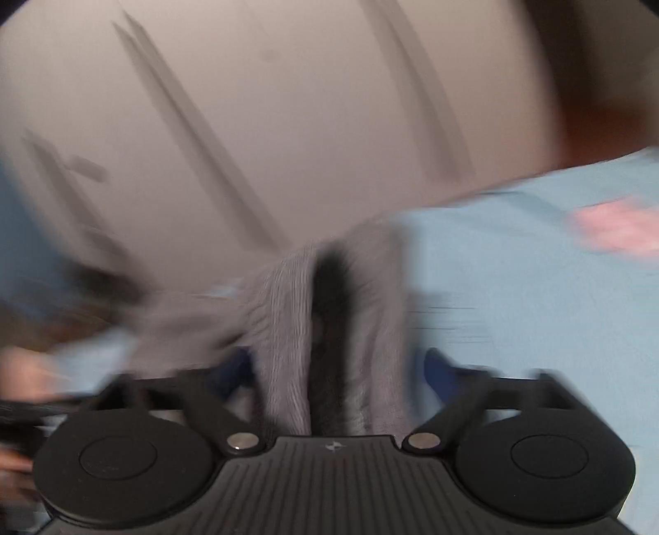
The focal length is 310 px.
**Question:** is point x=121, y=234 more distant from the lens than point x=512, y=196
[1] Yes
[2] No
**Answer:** [1] Yes

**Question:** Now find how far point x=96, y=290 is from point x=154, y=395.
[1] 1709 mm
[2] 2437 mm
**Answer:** [1] 1709 mm

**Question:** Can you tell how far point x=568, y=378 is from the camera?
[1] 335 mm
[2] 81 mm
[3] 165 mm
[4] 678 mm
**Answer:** [3] 165 mm

